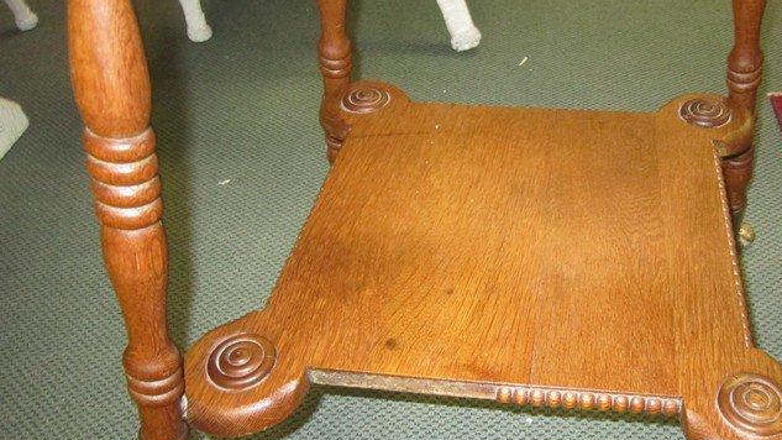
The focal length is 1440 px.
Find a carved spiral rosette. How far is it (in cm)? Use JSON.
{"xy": [755, 404], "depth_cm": 95.5}
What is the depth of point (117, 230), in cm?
90.3
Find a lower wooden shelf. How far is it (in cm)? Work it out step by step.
Position in the image: (521, 279)
Opposite edges: (195, 344), (739, 289)
Span in pixels = sqrt((739 - 195)**2 + (344 - 289)**2) = 547 px
Actual span ~ 39.7 cm
Depth = focal length * actual span / span in pixels = 1440 * 39.7 / 547 = 104.5 cm
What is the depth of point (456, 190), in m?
1.142
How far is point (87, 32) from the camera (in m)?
0.843
